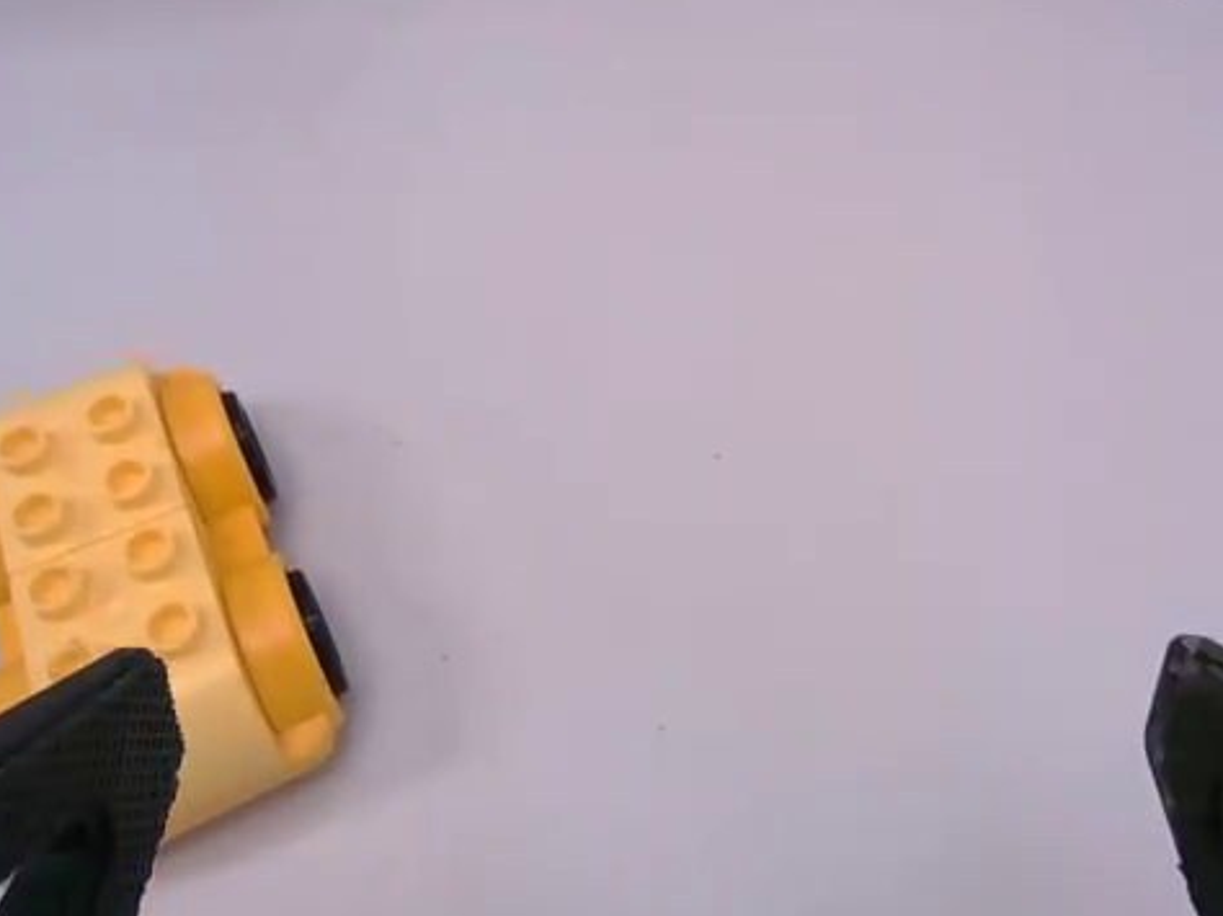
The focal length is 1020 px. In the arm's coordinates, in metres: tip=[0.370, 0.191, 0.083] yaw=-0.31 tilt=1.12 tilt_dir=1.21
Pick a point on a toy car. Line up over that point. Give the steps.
Toy car: at (101, 522)
Where the gripper would land: (602, 910)
Error right in the picture ~ -0.097 m
Error up in the picture ~ 0.056 m
Picture right, in the arm's axes = (cos(yaw), sin(yaw)) = (cos(-0.31), sin(-0.31)) = (0.952, -0.305)
Picture up, in the arm's axes = (-sin(yaw), cos(yaw)) = (0.305, 0.952)
Move = error right * picture right + error up * picture up = -0.097 * (0.952, -0.305) + 0.056 * (0.305, 0.952) = (-0.075, 0.083) m
Target = tip + move = (0.370, 0.191) + (-0.075, 0.083) = (0.295, 0.274) m
Length of the move = sqrt((-0.075)**2 + 0.083**2) = 0.112 m
Lined up before the move (within 0.02 m)? 0.112 >= 0.02, so no
